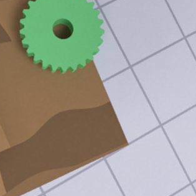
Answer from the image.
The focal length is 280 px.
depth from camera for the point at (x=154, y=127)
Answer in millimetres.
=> 219 millimetres from the camera.
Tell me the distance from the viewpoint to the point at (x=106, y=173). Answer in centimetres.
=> Roughly 20.9 centimetres.
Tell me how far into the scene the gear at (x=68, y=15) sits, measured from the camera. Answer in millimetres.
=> I'd estimate 193 millimetres.
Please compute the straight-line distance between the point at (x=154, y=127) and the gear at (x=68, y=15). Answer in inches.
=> I get 4.2 inches.
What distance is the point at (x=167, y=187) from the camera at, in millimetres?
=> Approximately 220 millimetres.
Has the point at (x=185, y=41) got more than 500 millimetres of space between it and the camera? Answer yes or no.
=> no
